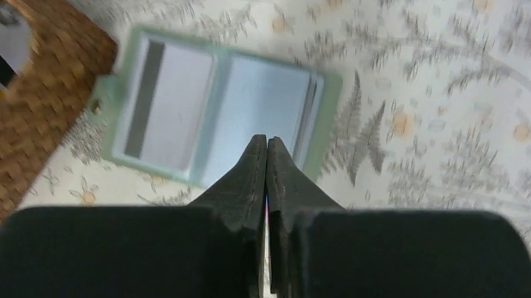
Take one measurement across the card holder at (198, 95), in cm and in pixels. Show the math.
Actual span ≈ 17.5 cm
Edges: (95, 87), (326, 145)
Span in the image = √((326 - 95)² + (145 - 87)²) = 238 px
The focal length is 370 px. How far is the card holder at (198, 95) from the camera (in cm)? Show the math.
Distance = focal length · actual span / span in the image = 370 · 17.5 / 238 = 27.2 cm
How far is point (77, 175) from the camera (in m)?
0.284
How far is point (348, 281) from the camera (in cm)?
3.0
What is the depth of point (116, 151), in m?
0.279
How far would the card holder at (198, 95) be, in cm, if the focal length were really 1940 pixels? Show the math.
Distance = focal length · actual span / span in the image = 1940 · 17.5 / 238 = 142.6 cm
